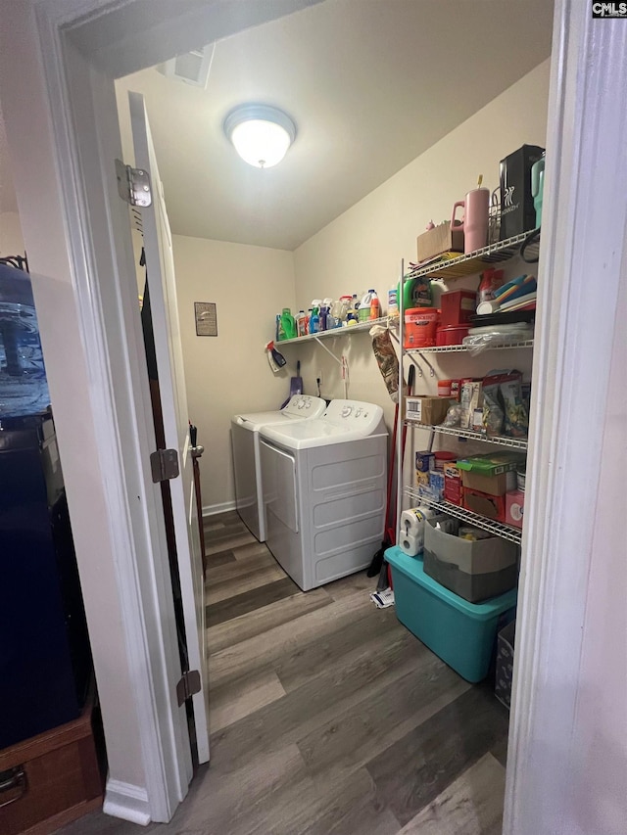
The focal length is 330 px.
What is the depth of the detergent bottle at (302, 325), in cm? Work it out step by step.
Edges: (301, 310), (303, 336)
Actual span ~ 21.7 cm
Span in pixels = sqrt((303 - 301)**2 + (336 - 310)**2) = 26 px
Distance = focal length * actual span / span in pixels = 330 * 21.7 / 26 = 275.4 cm
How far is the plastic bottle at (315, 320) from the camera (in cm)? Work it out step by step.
Edges: (314, 306), (313, 333)
Actual span ~ 21.0 cm
Span in pixels = sqrt((314 - 313)**2 + (333 - 306)**2) = 27 px
Distance = focal length * actual span / span in pixels = 330 * 21.0 / 27 = 256.7 cm
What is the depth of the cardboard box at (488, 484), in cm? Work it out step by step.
Edges: (462, 483), (515, 484)
Actual span ~ 21.2 cm
Span in pixels = sqrt((515 - 462)**2 + (484 - 483)**2) = 53 px
Distance = focal length * actual span / span in pixels = 330 * 21.2 / 53 = 132.0 cm
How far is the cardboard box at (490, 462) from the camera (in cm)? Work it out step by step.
Edges: (457, 467), (524, 459)
Actual span ~ 27.0 cm
Span in pixels = sqrt((524 - 457)**2 + (467 - 459)**2) = 67 px
Distance = focal length * actual span / span in pixels = 330 * 27.0 / 67 = 133.0 cm
